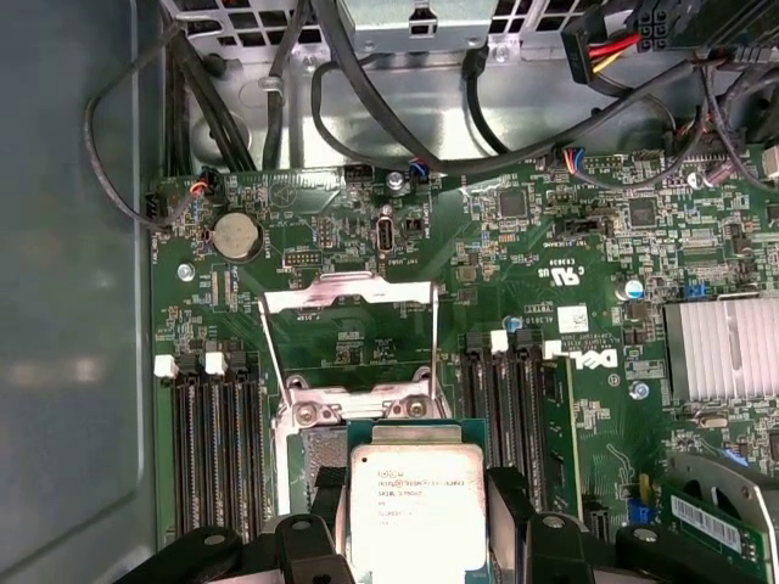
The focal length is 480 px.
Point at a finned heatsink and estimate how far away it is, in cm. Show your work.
Pixel: (723, 347)
Endpoints: (721, 301), (726, 399)
Size in pixels = √((726 - 721)² + (399 - 301)²) = 98 px
True size ≈ 4.1 cm
Depth = focal length × true size / size in pixels = 480 × 4.1 / 98 = 20.1 cm
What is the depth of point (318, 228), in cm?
21.3
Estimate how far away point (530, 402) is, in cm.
20.3
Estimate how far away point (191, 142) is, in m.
0.233
